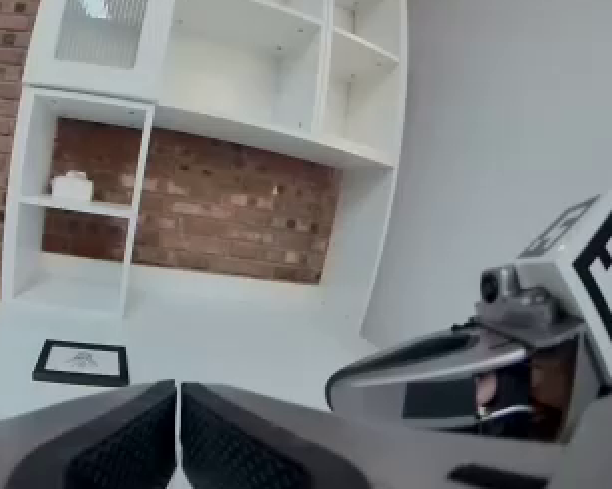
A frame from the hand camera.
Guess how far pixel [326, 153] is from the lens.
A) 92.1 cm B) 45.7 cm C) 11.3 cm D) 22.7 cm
A
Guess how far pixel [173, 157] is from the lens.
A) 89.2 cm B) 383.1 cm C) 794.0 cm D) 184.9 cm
A
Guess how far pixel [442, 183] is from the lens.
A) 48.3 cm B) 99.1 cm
B
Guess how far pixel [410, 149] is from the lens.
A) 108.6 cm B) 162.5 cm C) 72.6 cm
A
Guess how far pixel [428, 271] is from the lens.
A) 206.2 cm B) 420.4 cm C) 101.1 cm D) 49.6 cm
C
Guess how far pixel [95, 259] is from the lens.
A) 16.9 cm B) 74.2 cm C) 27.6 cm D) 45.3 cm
B
